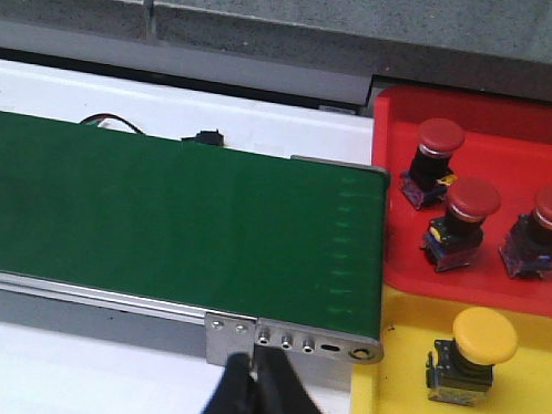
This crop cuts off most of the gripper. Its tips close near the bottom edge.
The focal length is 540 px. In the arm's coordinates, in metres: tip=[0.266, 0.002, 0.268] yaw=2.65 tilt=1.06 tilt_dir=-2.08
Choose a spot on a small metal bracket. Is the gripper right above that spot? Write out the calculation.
Small metal bracket: at (228, 332)
Where the gripper would land: below the image
Gap right in the image: about -0.015 m
Gap up in the image: about 0.136 m
Image right, in the arm's axes = (cos(yaw), sin(yaw)) = (cos(2.65), sin(2.65)) = (-0.882, 0.472)
Image up, in the arm's axes = (-sin(yaw), cos(yaw)) = (-0.472, -0.882)
Move = gap right * image right + gap up * image up = -0.015 * (-0.882, 0.472) + 0.136 * (-0.472, -0.882) = (-0.051, -0.127) m
Goal = tip + move = (0.266, 0.002) + (-0.051, -0.127) = (0.215, -0.125) m
Length of the move = sqrt((-0.051)^2 + (-0.127)^2) = 0.137 m
Lined up (within 0.02 m)? 0.137 >= 0.02, so no
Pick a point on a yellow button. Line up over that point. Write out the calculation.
Yellow button: at (484, 335)
Where the gripper would land: below the image
Gap right in the image: about 0.141 m
Gap up in the image: about 0.121 m
Image right, in the arm's axes = (cos(yaw), sin(yaw)) = (cos(2.65), sin(2.65)) = (-0.882, 0.472)
Image up, in the arm's axes = (-sin(yaw), cos(yaw)) = (-0.472, -0.882)
Move = gap right * image right + gap up * image up = 0.141 * (-0.882, 0.472) + 0.121 * (-0.472, -0.882) = (-0.181, -0.040) m
Goal = tip + move = (0.266, 0.002) + (-0.181, -0.040) = (0.085, -0.038) m
Length of the move = sqrt((-0.181)^2 + (-0.040)^2) = 0.185 m
Lined up before moving (within 0.02 m)? 0.185 >= 0.02, so no
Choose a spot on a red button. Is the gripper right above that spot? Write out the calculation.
Red button: at (440, 135)
Where the gripper would land: below the image
Gap right in the image: about 0.154 m
Gap up in the image: about 0.305 m
Image right, in the arm's axes = (cos(yaw), sin(yaw)) = (cos(2.65), sin(2.65)) = (-0.882, 0.472)
Image up, in the arm's axes = (-sin(yaw), cos(yaw)) = (-0.472, -0.882)
Move = gap right * image right + gap up * image up = 0.154 * (-0.882, 0.472) + 0.305 * (-0.472, -0.882) = (-0.280, -0.196) m
Goal = tip + move = (0.266, 0.002) + (-0.280, -0.196) = (-0.014, -0.194) m
Length of the move = sqrt((-0.280)^2 + (-0.196)^2) = 0.342 m
Lined up (within 0.02 m)? 0.342 >= 0.02, so no
